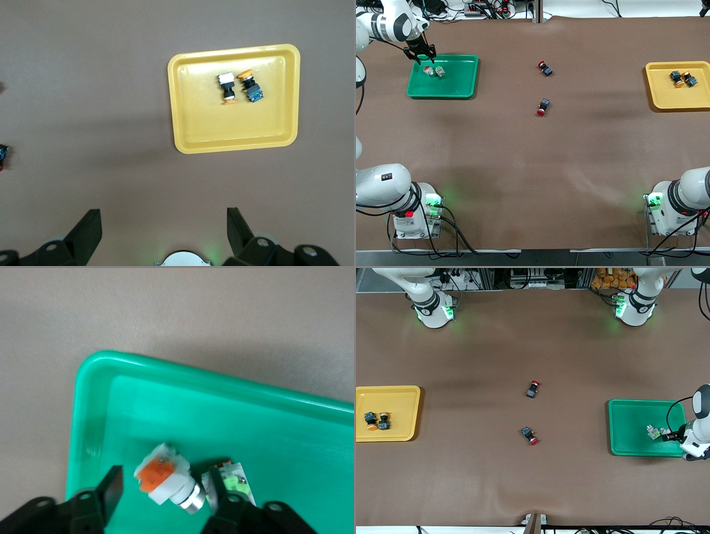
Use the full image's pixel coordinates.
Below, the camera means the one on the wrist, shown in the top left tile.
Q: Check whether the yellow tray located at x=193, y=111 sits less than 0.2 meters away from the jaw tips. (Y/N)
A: N
